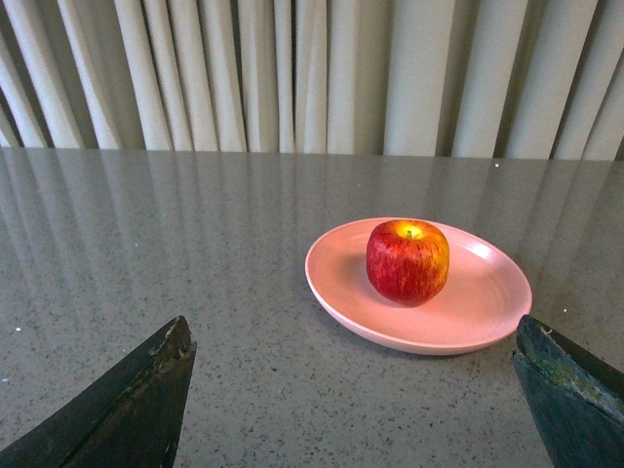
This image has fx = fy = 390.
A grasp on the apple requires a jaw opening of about 6.7 centimeters.
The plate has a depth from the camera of 33.5 centimeters.
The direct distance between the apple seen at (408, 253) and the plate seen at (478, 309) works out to 9.1 centimeters.
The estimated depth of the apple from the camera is 30.2 centimeters.
